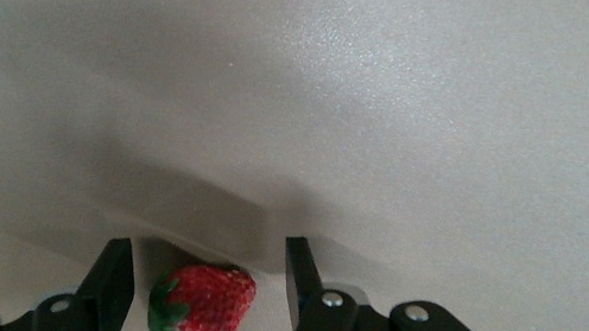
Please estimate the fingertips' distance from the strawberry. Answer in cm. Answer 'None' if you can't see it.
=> roughly 1.5 centimetres
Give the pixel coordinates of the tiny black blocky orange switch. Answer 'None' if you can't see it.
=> None
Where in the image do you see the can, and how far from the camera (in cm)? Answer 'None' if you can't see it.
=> None
